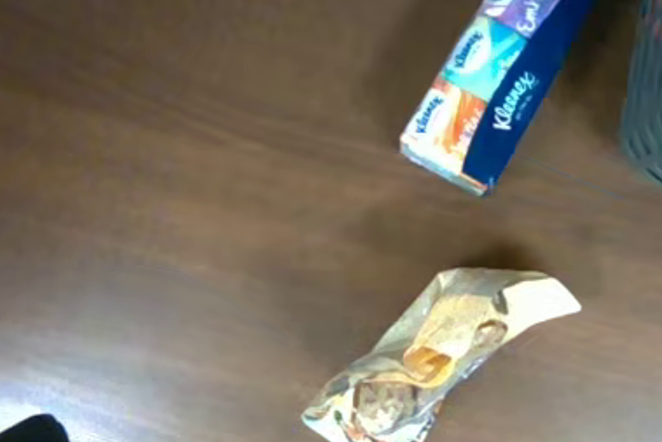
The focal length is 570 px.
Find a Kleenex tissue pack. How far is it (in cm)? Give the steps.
Pixel: (517, 44)
Endpoints: (474, 18), (561, 67)
Apparent size = sqrt((561 - 474)^2 + (67 - 18)^2) = 100 px
Actual size: about 6.9 cm
Distance = focal length * actual size / apparent size = 570 * 6.9 / 100 = 39.3 cm
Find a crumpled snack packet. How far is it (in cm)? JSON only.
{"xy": [430, 366], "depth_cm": 36.8}
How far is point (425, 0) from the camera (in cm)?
45.5
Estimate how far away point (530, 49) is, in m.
0.39
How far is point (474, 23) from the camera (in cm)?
39.4
